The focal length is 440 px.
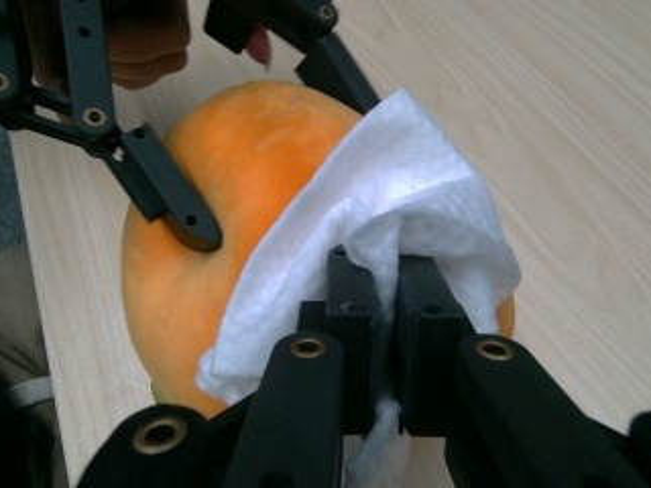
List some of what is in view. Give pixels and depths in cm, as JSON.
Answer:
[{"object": "white wipe", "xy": [379, 192], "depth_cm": 10.1}, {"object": "round orange plush toy", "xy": [226, 161], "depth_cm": 12.9}]

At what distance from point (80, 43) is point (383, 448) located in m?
0.13

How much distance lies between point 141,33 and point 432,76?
0.18 metres

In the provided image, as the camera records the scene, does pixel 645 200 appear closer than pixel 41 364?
Yes

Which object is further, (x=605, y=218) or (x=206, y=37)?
(x=206, y=37)

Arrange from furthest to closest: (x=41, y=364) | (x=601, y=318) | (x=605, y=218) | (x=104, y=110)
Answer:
(x=41, y=364) > (x=605, y=218) > (x=601, y=318) > (x=104, y=110)

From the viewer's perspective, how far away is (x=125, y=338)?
19.3 centimetres

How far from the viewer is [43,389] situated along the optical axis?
0.25 metres

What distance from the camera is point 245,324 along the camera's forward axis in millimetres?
93

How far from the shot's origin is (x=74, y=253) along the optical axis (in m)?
0.21

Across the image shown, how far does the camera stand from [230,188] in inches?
4.95

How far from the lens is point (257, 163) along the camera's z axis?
10.7 centimetres

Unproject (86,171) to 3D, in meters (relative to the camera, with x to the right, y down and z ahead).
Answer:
(-0.130, -0.039, 0.242)

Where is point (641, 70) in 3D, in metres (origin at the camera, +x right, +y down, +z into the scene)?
(0.209, -0.115, 0.286)

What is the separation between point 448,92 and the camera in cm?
27.6

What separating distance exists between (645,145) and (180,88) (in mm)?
281

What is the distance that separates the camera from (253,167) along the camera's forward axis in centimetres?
10.9

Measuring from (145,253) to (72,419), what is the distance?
99mm
